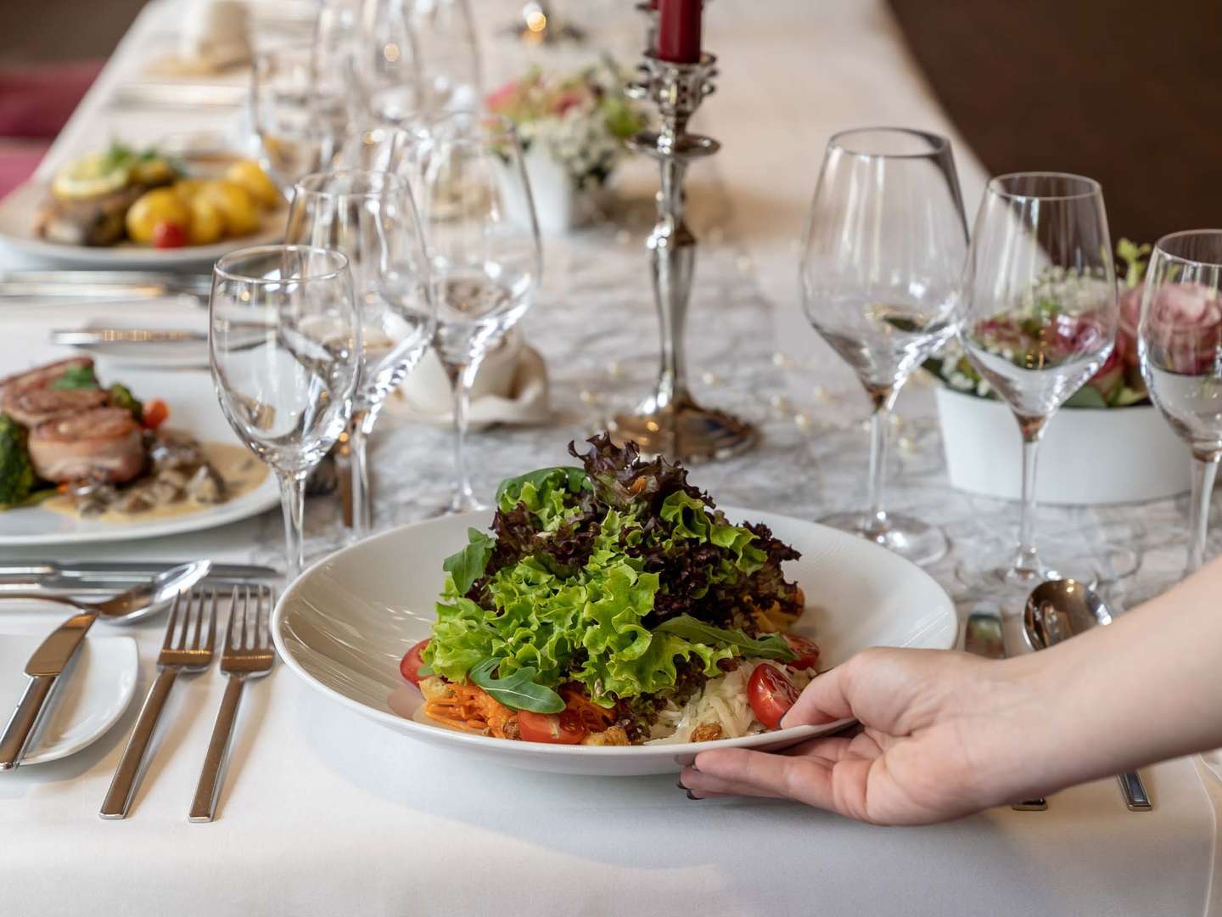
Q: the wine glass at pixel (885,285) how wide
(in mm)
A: About 78 millimetres, judging by the image.
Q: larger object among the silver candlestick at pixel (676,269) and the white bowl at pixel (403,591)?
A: Probably the white bowl.
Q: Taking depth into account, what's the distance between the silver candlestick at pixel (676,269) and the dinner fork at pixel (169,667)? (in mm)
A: My estimate is 433 millimetres.
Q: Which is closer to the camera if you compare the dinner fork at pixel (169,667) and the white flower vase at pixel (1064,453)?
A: The closer one is the dinner fork.
